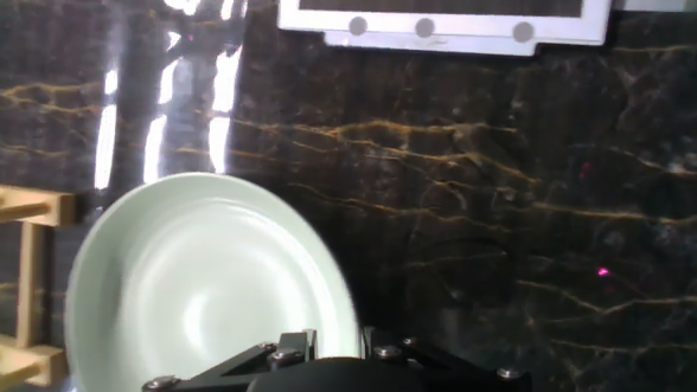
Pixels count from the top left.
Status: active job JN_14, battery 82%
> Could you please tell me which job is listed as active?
The active job is JN_14.
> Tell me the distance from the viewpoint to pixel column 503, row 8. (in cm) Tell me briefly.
About 26.8 cm.
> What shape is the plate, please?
Round
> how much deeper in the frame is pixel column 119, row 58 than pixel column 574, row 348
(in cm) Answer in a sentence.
The gap is 8.3 cm.
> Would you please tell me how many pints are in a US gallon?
8 pints
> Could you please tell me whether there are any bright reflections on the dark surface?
Yes, bright streaks of light are reflected on the glossy surface at the upper left.
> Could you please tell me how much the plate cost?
I can't tell from the photo.
